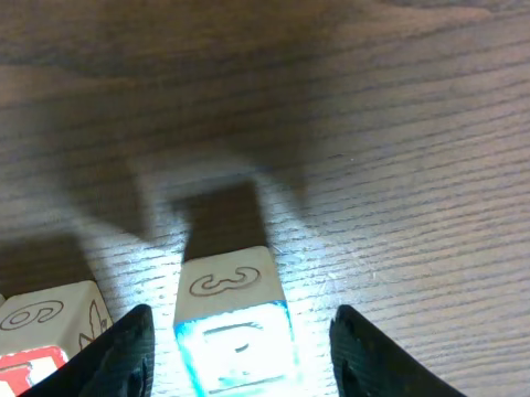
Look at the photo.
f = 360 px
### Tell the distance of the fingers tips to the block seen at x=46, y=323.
approximately 5.3 centimetres

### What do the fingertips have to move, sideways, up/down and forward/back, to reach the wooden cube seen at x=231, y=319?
left by 0.1 centimetres, up by 0.5 centimetres, back by 0.2 centimetres

